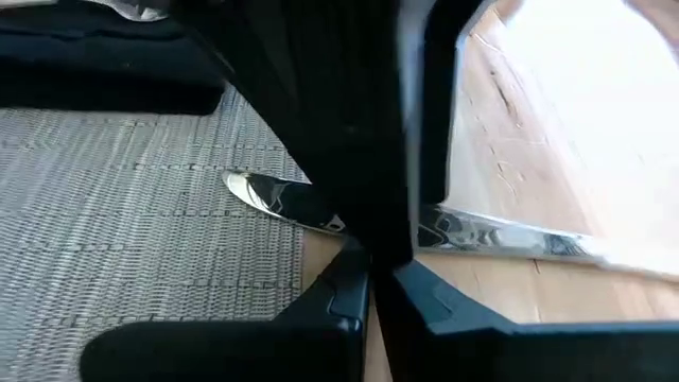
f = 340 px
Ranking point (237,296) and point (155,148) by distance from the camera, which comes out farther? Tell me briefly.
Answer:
Between point (237,296) and point (155,148), the more distant from the lens is point (155,148).
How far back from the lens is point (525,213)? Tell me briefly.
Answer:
The range from the camera to point (525,213) is 139 mm.
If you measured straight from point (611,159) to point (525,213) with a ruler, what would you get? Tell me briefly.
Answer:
Taking depth into account, point (611,159) and point (525,213) are 59 mm apart.
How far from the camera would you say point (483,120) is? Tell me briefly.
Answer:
Point (483,120) sits 166 mm from the camera.
